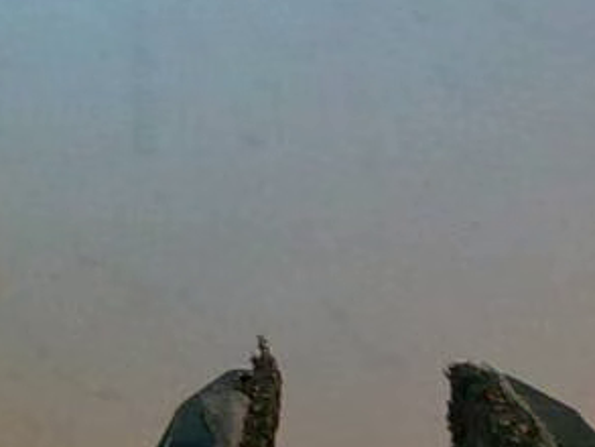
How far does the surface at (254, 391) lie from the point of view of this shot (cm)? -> 9.7
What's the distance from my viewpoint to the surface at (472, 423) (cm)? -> 10.0
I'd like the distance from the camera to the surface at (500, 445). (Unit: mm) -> 88
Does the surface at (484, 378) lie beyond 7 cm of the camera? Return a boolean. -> true
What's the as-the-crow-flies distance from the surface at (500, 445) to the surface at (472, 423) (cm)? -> 1.1
